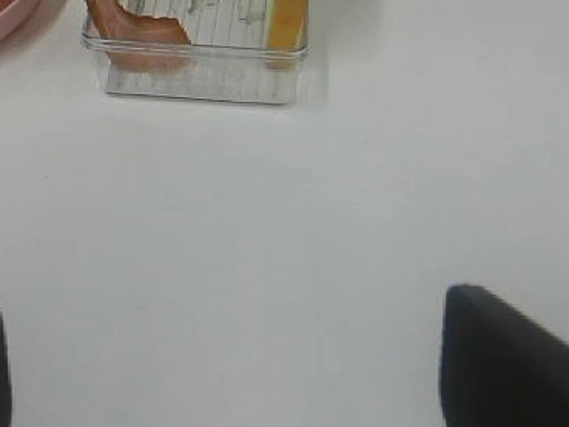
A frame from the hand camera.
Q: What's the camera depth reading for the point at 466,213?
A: 43.5 centimeters
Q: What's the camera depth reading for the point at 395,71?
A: 49.6 centimeters
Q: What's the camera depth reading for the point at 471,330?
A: 11.2 centimeters
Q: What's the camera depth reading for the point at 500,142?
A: 46.7 centimeters
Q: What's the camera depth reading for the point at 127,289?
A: 39.4 centimeters
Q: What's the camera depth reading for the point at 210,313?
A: 38.9 centimeters
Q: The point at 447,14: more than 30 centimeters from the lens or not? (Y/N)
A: Y
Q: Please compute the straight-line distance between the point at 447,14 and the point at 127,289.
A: 29.3 centimeters
